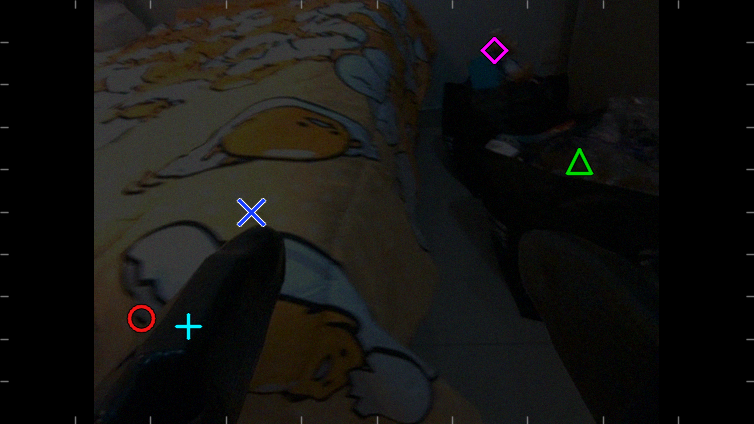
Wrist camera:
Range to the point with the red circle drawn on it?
27.3 cm.
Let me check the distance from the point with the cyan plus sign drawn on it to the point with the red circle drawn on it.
26.6 cm.
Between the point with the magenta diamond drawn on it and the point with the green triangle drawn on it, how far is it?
53.6 cm.
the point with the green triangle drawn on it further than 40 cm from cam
Yes.
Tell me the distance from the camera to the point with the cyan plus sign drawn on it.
6.0 cm.
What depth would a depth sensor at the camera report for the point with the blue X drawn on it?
30.5 cm.
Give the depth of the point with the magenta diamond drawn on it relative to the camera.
111.3 cm.
